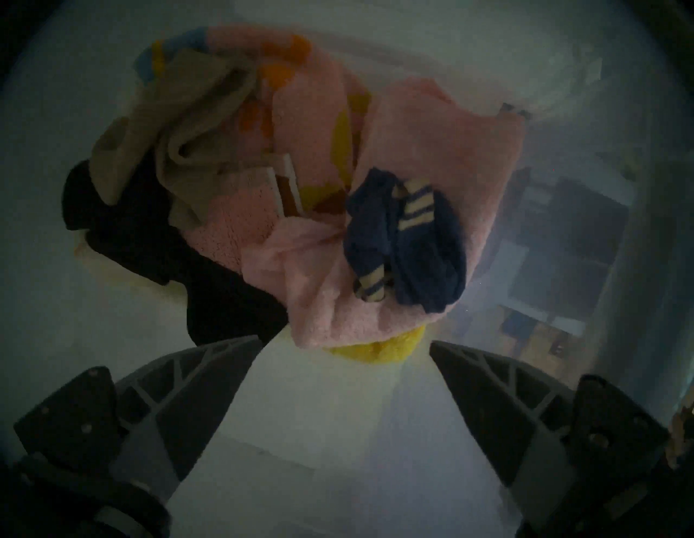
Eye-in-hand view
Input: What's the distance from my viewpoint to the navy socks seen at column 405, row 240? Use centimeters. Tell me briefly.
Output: 16.4 centimetres, roughly.
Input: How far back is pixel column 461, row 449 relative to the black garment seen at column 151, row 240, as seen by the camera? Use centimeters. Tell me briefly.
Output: Approximately 10.2 centimetres.
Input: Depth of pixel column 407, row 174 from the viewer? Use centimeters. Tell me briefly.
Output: Maybe 18.6 centimetres.
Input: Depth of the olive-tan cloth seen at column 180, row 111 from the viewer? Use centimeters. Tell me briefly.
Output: 15.9 centimetres, roughly.
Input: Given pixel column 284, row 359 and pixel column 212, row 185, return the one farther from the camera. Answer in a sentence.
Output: It would be pixel column 284, row 359.
